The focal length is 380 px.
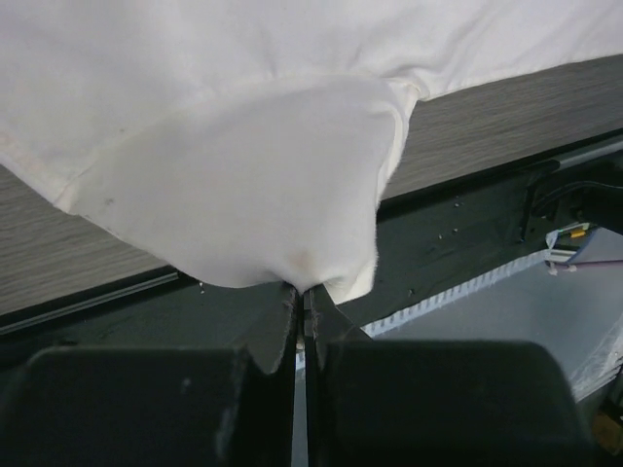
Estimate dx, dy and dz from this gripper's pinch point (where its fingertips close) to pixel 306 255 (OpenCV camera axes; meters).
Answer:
(0.001, -0.010, 0.016)

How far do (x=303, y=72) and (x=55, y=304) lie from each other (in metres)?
0.203

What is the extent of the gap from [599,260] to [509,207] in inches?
10.12

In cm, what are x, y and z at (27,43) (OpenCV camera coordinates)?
(-12.7, -8.6, 16.9)

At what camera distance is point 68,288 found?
0.227m

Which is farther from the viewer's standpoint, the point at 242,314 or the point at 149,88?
the point at 242,314

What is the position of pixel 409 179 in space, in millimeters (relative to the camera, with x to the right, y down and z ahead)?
(77, -45, 305)

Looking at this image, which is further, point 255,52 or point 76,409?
point 255,52

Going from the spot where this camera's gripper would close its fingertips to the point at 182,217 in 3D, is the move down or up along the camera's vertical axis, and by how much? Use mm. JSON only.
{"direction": "up", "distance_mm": 28}

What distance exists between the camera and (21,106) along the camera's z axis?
0.178 m

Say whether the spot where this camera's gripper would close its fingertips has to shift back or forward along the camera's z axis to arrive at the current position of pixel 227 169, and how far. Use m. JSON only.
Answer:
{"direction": "forward", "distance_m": 0.056}

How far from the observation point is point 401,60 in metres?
0.251

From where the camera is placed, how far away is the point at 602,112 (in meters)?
0.374

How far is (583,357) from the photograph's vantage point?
67.6 centimetres

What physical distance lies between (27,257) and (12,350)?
64 mm

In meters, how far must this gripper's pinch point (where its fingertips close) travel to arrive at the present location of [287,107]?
0.118

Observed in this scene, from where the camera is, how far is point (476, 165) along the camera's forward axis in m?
0.331

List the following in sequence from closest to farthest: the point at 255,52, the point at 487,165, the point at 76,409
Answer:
the point at 76,409, the point at 255,52, the point at 487,165

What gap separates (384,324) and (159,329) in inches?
8.18

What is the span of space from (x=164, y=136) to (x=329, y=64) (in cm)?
10.7

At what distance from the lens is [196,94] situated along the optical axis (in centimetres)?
20.9

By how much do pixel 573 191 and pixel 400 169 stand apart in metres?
0.225

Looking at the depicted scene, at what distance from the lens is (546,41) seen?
299 millimetres

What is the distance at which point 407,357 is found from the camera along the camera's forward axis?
33mm

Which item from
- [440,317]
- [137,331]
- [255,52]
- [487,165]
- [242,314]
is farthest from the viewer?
[440,317]

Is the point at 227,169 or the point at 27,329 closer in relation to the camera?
the point at 227,169

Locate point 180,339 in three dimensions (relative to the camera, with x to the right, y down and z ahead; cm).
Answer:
(-9.5, 7.5, 27.5)
